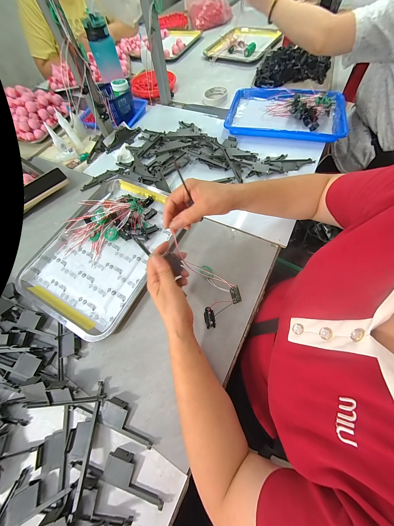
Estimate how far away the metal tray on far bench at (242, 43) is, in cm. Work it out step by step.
Edges: (203, 54), (281, 34)
Actual span: about 36.4 cm
Span in pixels = sqrt((281 - 203)^2 + (54 - 34)^2) = 81 px
Focal length: about 180 px
Distance = focal length * actual span / span in pixels = 180 * 36.4 / 81 = 80.9 cm
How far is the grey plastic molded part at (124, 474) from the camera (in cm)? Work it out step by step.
Edges: (103, 471), (163, 502)
Actual span: about 9.3 cm
Span in pixels = sqrt((163 - 103)^2 + (502 - 471)^2) = 68 px
Distance = focal length * actual span / span in pixels = 180 * 9.3 / 68 = 24.6 cm
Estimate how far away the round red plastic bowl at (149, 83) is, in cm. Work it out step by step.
Edges: (130, 83), (175, 83)
Actual span: about 17.7 cm
Span in pixels = 175 - 130 = 45 px
Distance = focal length * actual span / span in pixels = 180 * 17.7 / 45 = 70.8 cm
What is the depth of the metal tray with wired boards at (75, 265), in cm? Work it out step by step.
Edges: (151, 186), (56, 320)
Actual span: about 36.3 cm
Span in pixels = sqrt((151 - 56)^2 + (320 - 186)^2) = 164 px
Distance = focal length * actual span / span in pixels = 180 * 36.3 / 164 = 39.8 cm
